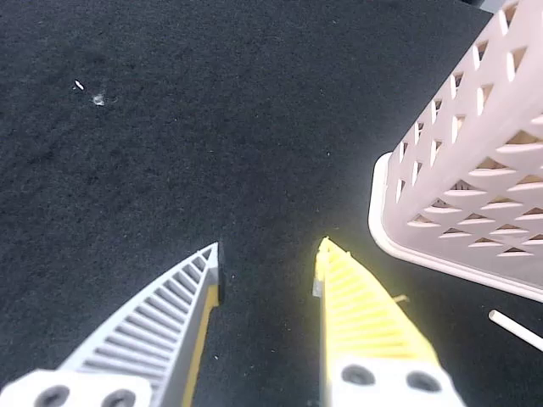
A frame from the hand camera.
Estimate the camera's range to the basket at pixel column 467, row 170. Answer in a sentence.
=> Seen from the camera, the basket at pixel column 467, row 170 lies at a depth of 14.4cm.
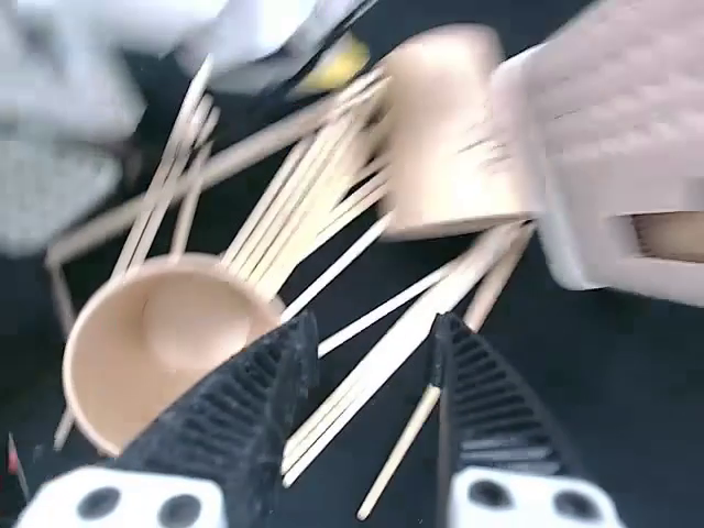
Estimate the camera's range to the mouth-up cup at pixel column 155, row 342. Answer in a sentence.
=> Seen from the camera, the mouth-up cup at pixel column 155, row 342 lies at a depth of 25.5cm.
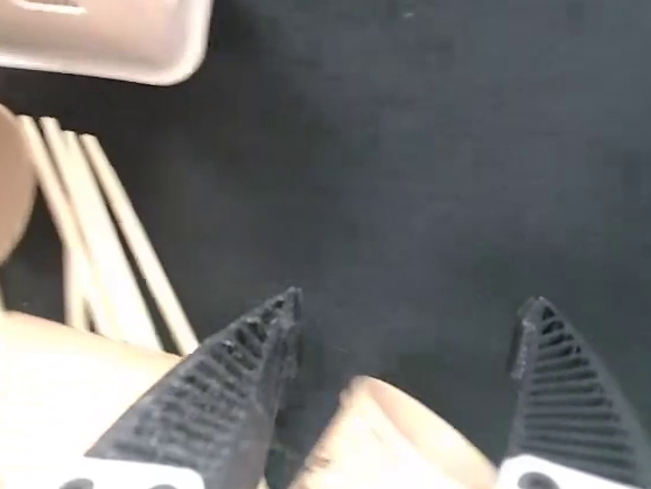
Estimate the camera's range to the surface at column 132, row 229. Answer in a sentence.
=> Seen from the camera, the surface at column 132, row 229 lies at a depth of 22.9cm.
